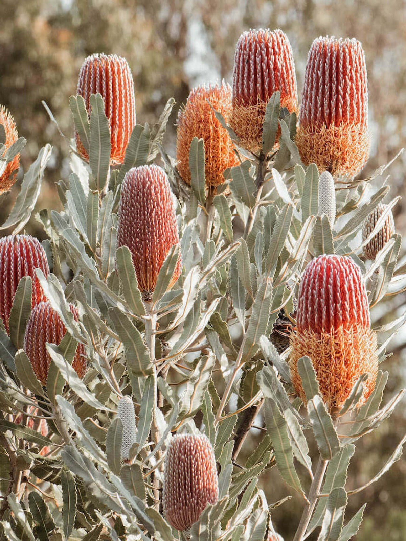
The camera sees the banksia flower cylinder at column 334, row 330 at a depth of 92.1 centimetres.
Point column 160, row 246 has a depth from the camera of 94.7 centimetres.
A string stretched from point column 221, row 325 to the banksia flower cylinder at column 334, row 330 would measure 16.6 centimetres.
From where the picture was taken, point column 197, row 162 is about 112.3 centimetres away.
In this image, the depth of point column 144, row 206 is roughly 94.1 centimetres.
